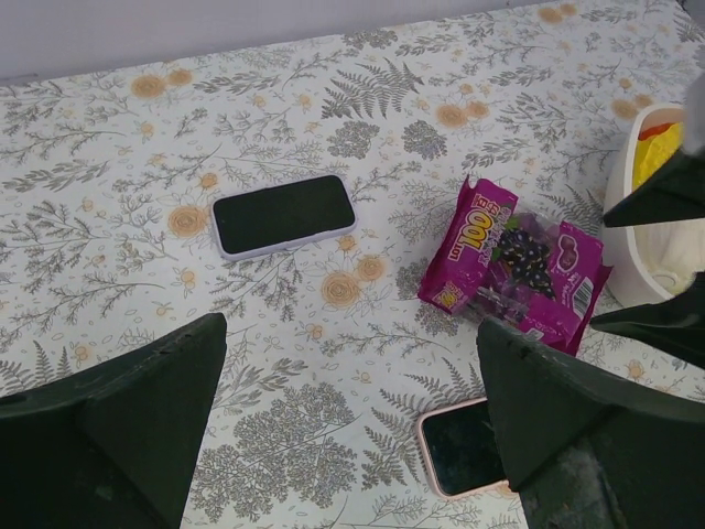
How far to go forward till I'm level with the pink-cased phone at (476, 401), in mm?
86 millimetres more.
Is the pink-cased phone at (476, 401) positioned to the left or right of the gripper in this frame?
Right, I think.
